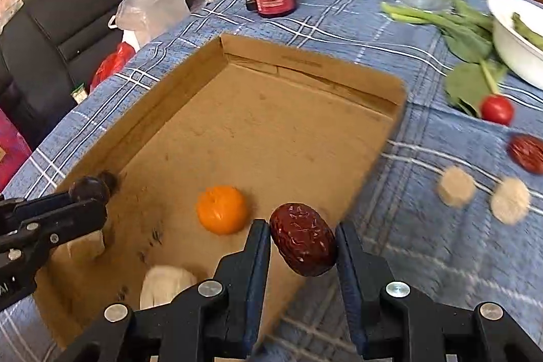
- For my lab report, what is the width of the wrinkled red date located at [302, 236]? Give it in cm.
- 2.1 cm.
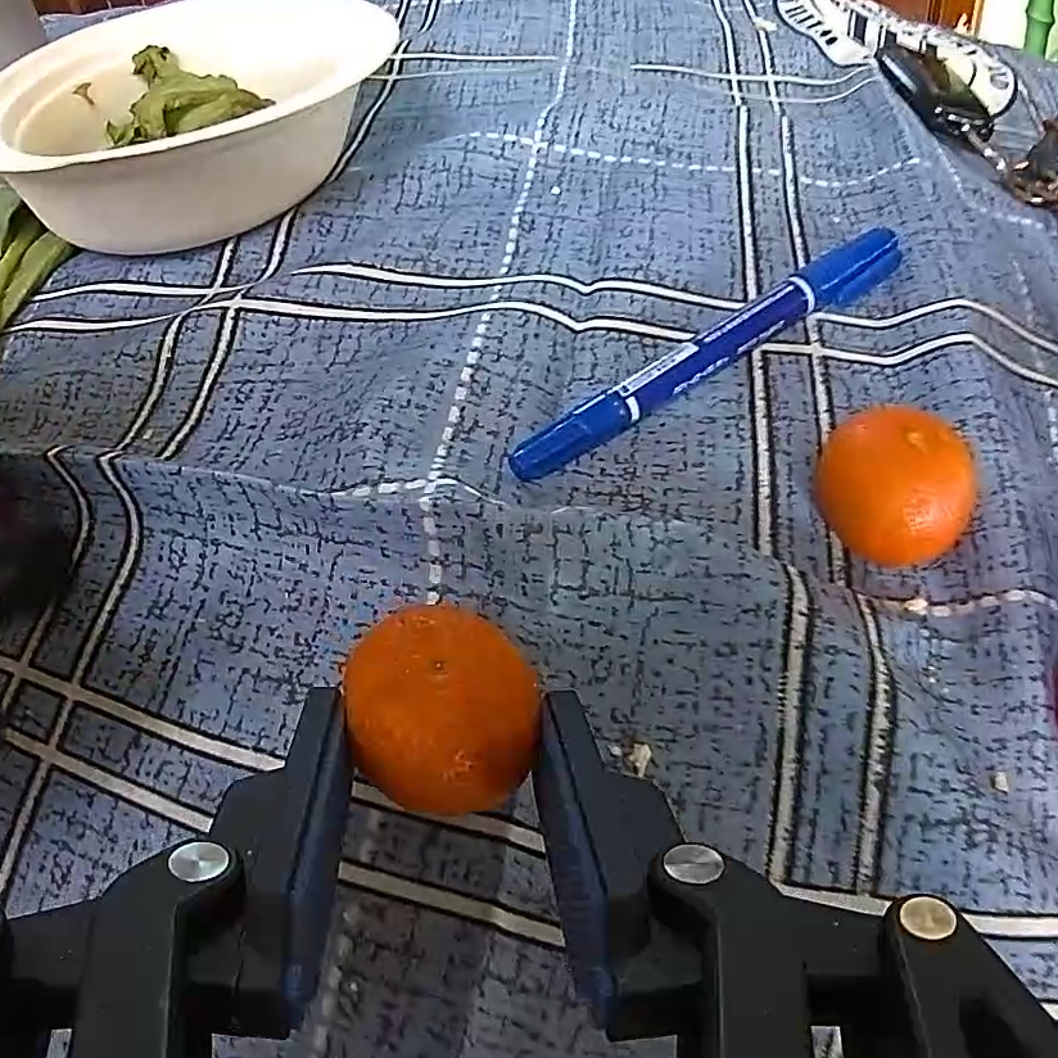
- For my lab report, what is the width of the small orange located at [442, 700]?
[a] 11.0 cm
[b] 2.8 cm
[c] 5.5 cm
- b
